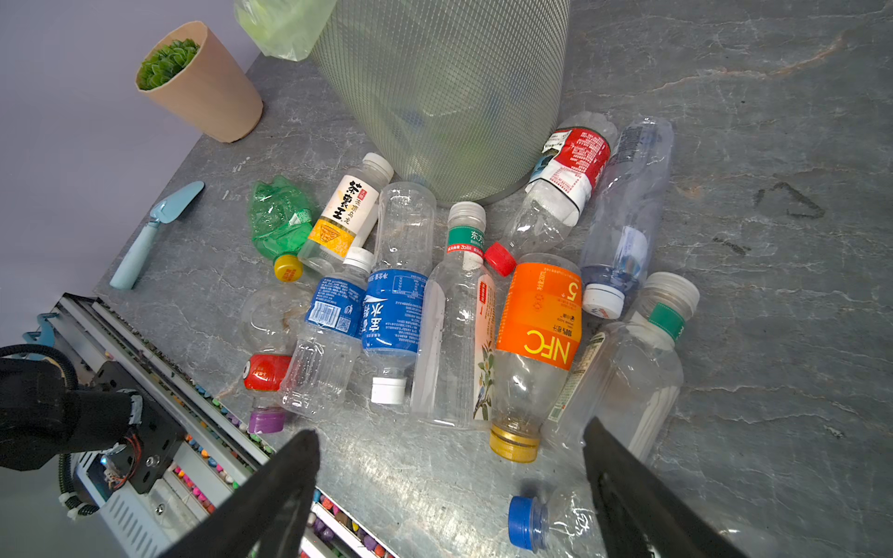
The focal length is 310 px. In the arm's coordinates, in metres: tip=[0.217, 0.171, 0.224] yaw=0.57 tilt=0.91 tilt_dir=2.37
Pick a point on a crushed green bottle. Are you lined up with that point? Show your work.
Crushed green bottle: pixel (280, 208)
Where the gripper would land if it went straight down: (510, 426)
Error right in the picture ≈ -0.287 m
Error up in the picture ≈ 0.252 m
Picture right, in the arm's axes = (cos(yaw), sin(yaw)) = (cos(0.57), sin(0.57)) = (0.842, 0.540)
Picture up, in the arm's axes = (-sin(yaw), cos(yaw)) = (-0.540, 0.842)
Move = error right × picture right + error up × picture up = -0.287 × (0.842, 0.540) + 0.252 × (-0.540, 0.842) = (-0.378, 0.057) m
Goal = tip + move = (0.217, 0.171) + (-0.378, 0.057) = (-0.161, 0.228) m
Length of the move = √((-0.378)² + 0.057²) = 0.382 m
Lined up (within 0.02 m)? 0.382 ≥ 0.02, so no
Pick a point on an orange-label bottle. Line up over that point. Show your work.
Orange-label bottle: pixel (541, 328)
Where the gripper would land if it went straight down: (510, 426)
Error right in the picture ≈ 0.033 m
Error up in the picture ≈ 0.068 m
Picture right, in the arm's axes = (cos(yaw), sin(yaw)) = (cos(0.57), sin(0.57)) = (0.842, 0.540)
Picture up, in the arm's axes = (-sin(yaw), cos(yaw)) = (-0.540, 0.842)
Move = error right × picture right + error up × picture up = 0.033 × (0.842, 0.540) + 0.068 × (-0.540, 0.842) = (-0.009, 0.075) m
Goal = tip + move = (0.217, 0.171) + (-0.009, 0.075) = (0.208, 0.246) m
Length of the move = √((-0.009)² + 0.075²) = 0.076 m
Lined up before the move (within 0.02 m)? 0.076 ≥ 0.02, so no
